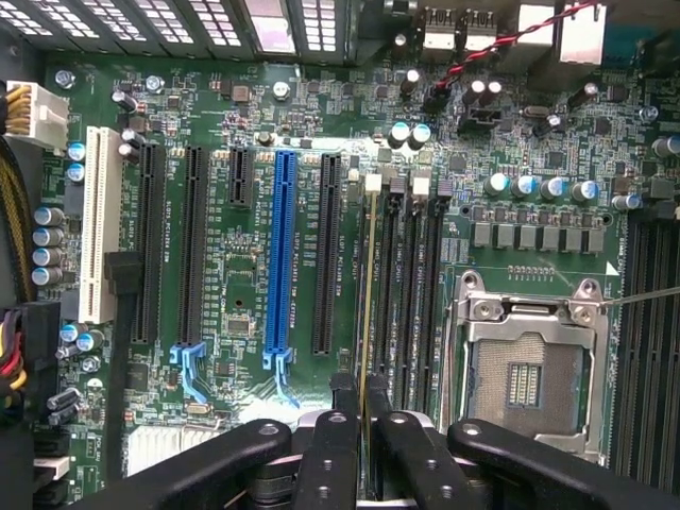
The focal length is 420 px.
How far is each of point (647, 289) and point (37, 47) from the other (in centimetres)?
30.6

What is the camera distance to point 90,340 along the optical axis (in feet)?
0.62

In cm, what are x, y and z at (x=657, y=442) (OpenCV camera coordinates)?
(15.1, 8.7, 19.6)

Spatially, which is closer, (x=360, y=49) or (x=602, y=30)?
(x=602, y=30)

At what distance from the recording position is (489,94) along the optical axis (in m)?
0.18

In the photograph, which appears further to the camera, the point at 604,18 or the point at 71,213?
the point at 71,213

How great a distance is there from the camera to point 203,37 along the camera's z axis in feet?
0.57

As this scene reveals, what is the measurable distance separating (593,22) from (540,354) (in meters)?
0.14

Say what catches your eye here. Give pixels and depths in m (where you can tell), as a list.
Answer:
- ram (366, 318)
- motherboard (245, 292): 0.196 m

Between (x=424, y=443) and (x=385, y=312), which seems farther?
(x=385, y=312)

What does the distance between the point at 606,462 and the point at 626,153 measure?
0.15m

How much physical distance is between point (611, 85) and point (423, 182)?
106 millimetres

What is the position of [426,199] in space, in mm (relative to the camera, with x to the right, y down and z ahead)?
(38, -26, 179)

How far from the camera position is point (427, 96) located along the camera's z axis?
0.611 ft

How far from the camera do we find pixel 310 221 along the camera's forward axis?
195 mm

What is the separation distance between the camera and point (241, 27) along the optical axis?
16.5 cm

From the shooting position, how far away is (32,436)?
176 mm

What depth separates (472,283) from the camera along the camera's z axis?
0.641ft
